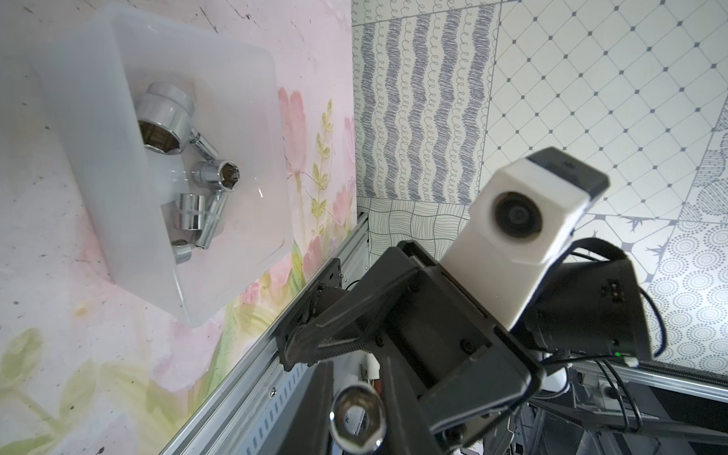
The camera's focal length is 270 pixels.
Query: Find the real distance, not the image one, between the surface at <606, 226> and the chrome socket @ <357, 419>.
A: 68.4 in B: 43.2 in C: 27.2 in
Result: C: 27.2 in
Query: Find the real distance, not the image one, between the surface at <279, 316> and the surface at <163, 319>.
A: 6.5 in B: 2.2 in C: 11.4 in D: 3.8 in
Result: A: 6.5 in
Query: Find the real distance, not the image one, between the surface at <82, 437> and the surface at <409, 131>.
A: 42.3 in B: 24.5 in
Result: B: 24.5 in
